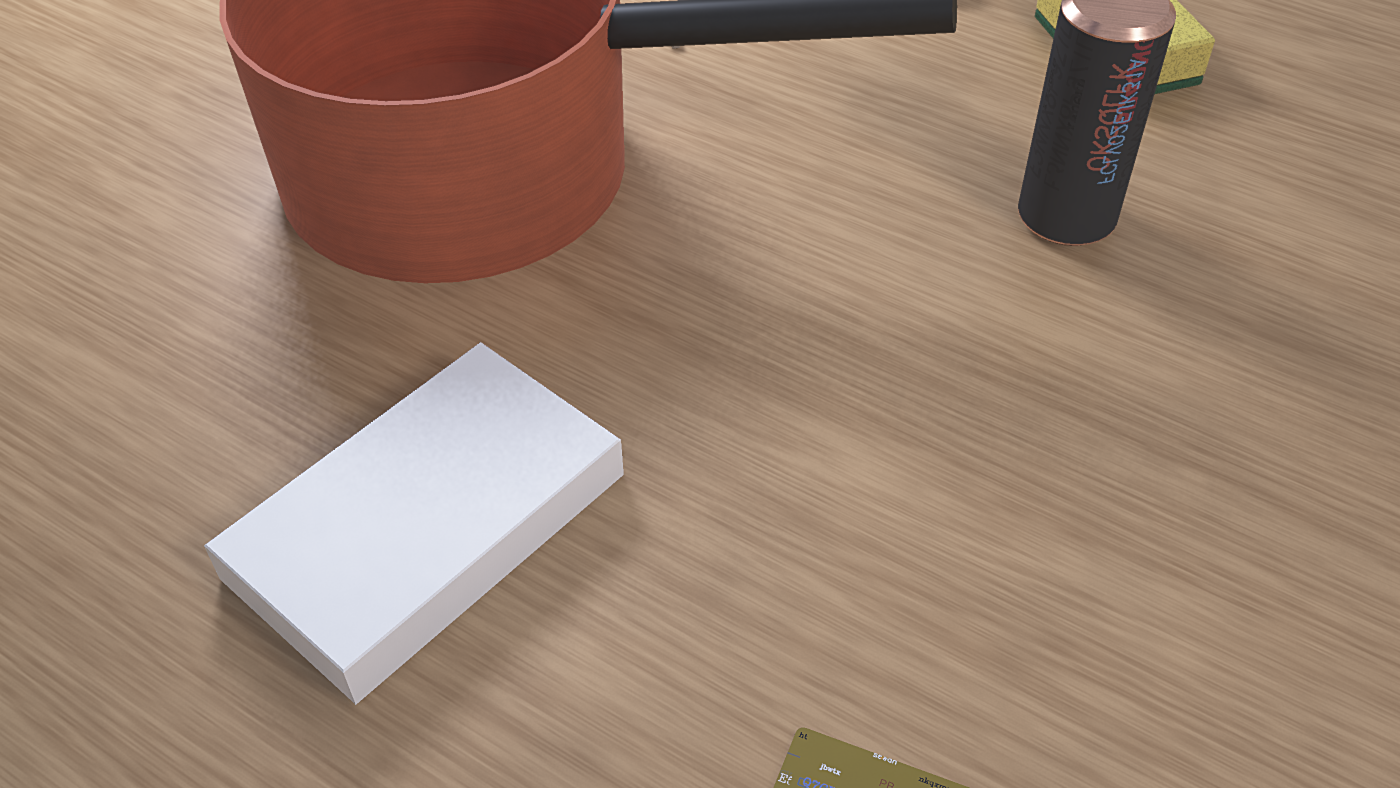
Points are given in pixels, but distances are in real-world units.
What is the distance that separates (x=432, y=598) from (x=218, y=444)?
158 mm

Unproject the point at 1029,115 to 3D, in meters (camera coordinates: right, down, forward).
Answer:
(0.193, -0.163, 0.810)

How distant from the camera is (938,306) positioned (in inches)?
27.77

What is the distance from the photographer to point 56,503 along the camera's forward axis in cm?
62.6

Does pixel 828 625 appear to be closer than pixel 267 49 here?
Yes

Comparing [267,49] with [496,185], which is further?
[267,49]

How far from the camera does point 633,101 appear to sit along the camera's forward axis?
0.822 metres

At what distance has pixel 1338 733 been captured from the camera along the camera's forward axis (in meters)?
0.545

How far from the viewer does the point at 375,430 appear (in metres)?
0.618

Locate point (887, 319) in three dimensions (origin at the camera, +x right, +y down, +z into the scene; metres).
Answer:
(0.095, -0.038, 0.700)

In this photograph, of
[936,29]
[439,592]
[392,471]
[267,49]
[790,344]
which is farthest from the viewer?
[267,49]

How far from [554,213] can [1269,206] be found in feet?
1.273

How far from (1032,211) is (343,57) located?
40.4 centimetres

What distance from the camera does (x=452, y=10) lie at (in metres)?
0.818

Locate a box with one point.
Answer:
(415, 518)

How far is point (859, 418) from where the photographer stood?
65.6cm

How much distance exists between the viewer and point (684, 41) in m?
0.678

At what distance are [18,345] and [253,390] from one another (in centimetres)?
12.8
